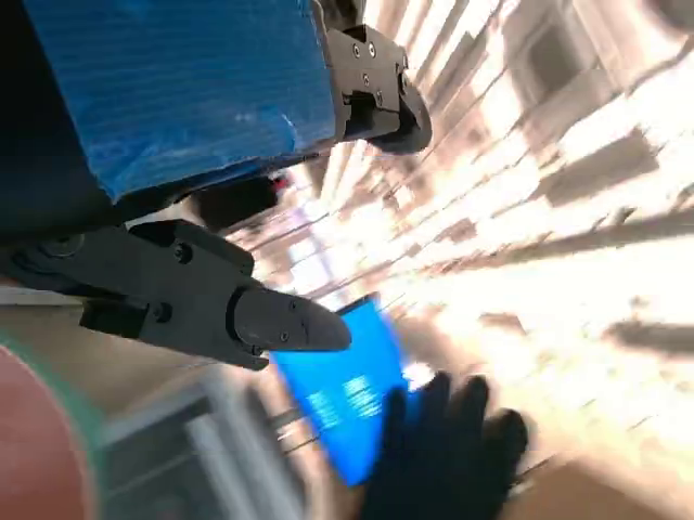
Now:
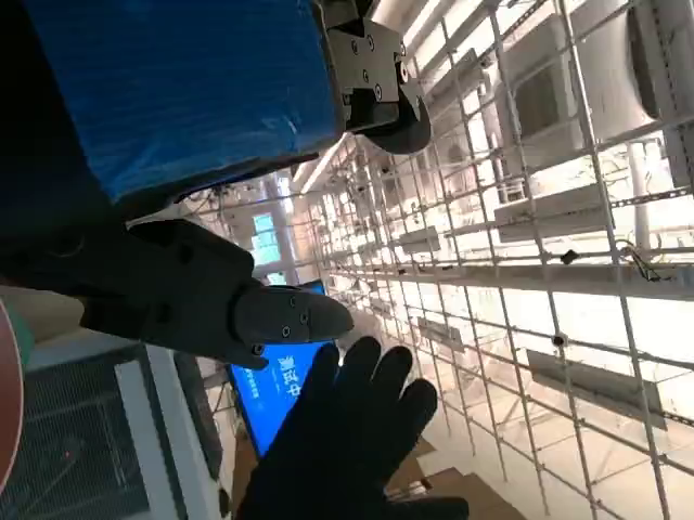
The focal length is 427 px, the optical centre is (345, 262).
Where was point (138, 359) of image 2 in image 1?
[208, 410]
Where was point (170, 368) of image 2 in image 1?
[241, 415]
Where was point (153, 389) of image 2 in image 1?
[228, 438]
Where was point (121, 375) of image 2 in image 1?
[197, 430]
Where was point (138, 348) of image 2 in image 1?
[205, 400]
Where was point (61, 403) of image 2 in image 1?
[144, 469]
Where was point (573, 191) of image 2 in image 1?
[608, 145]
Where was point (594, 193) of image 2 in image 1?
[633, 142]
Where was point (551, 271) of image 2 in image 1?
[604, 233]
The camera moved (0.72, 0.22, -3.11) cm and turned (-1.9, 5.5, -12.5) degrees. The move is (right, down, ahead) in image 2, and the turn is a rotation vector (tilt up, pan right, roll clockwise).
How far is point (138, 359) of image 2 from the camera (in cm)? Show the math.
Match in image 1: (208, 410)
Lens distortion: small
Corrected for the turn = (208, 410) rotated by (1.9, -5.5, 12.5) degrees = (134, 361)
Disparity in x = 134 - 138 = -4 px, too small to triangulate
Estimated depth ≈ 101.4 cm
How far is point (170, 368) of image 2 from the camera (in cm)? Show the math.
Match in image 1: (241, 415)
Lens distortion: small
Corrected for the turn = (241, 415) rotated by (1.9, -5.5, 12.5) degrees = (168, 373)
Disparity in y = 373 - 368 = 5 px, too small to triangulate
Estimated depth ≈ 101.8 cm
